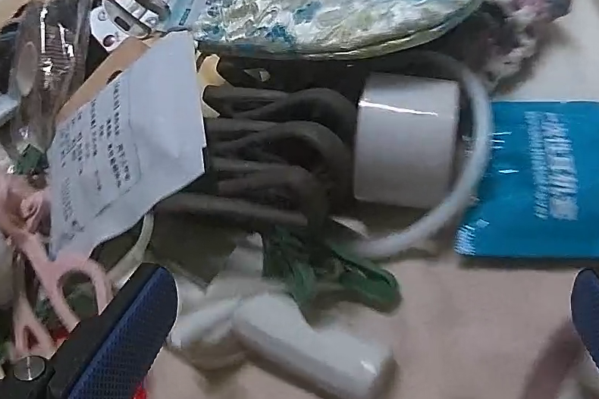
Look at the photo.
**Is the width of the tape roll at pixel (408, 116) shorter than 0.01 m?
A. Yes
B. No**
B

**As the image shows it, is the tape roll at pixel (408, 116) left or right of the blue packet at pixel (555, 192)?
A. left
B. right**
A

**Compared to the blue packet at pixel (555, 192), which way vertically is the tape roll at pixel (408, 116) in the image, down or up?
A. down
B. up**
B

